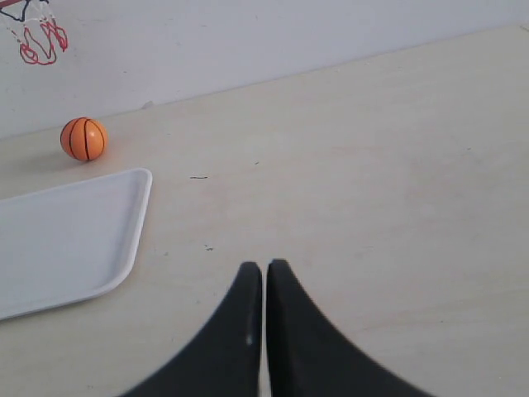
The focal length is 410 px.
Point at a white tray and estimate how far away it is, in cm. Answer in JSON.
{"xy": [70, 236], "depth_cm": 44.6}
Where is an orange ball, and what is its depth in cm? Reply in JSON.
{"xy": [83, 136], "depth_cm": 53.6}
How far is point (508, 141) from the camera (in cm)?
40.8
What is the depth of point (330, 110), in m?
0.541
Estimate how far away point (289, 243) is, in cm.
36.5
